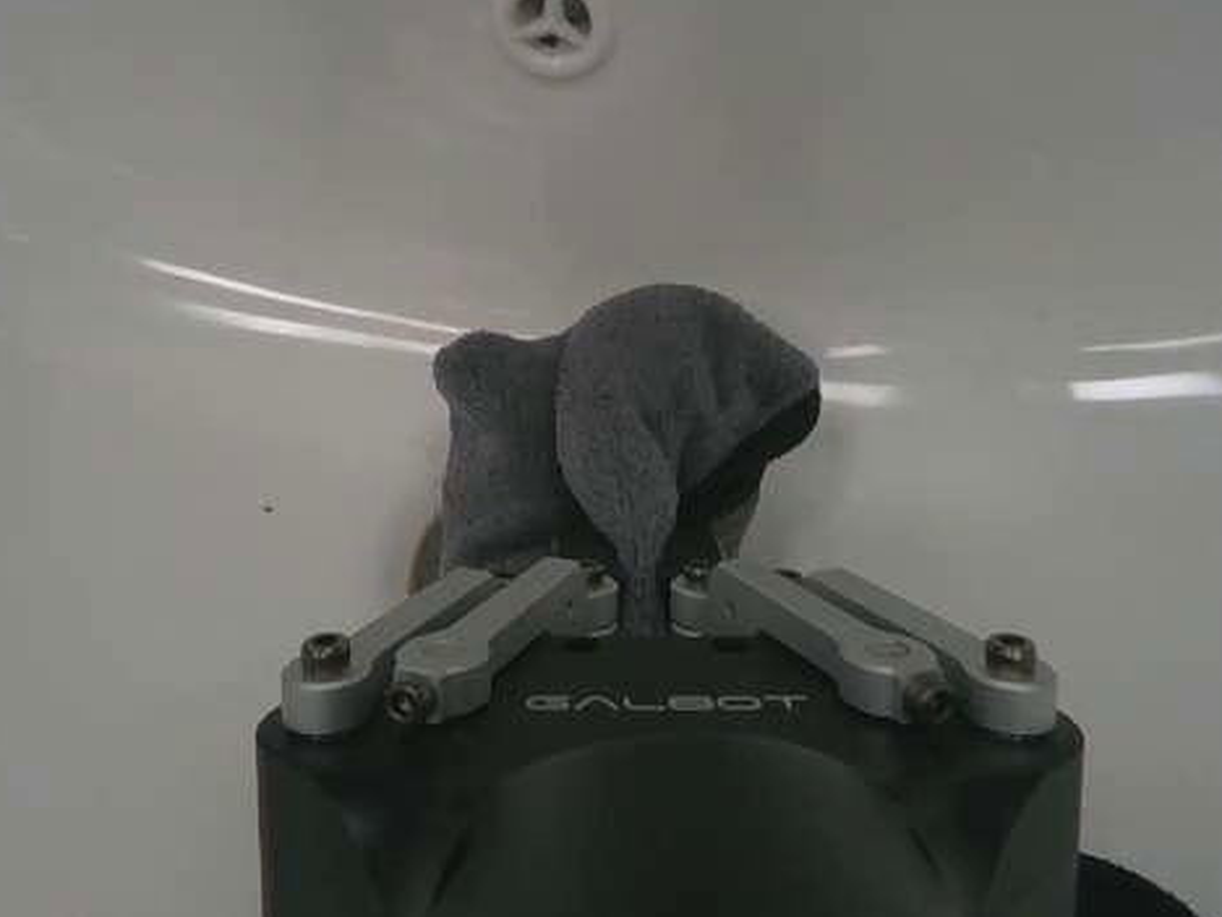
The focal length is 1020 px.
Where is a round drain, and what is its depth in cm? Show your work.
Pixel: (554, 32)
Edges: (494, 20), (609, 20)
Size in the image = 609 - 494 = 115 px
Real size ~ 2.7 cm
Distance = focal length * real size / size in the image = 1020 * 2.7 / 115 = 23.9 cm
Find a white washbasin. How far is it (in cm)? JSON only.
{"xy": [1014, 71], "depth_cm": 22.5}
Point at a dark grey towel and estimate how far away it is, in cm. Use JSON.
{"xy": [630, 429], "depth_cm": 18.5}
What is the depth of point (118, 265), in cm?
28.9
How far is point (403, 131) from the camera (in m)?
0.261
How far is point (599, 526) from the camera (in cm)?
17.7
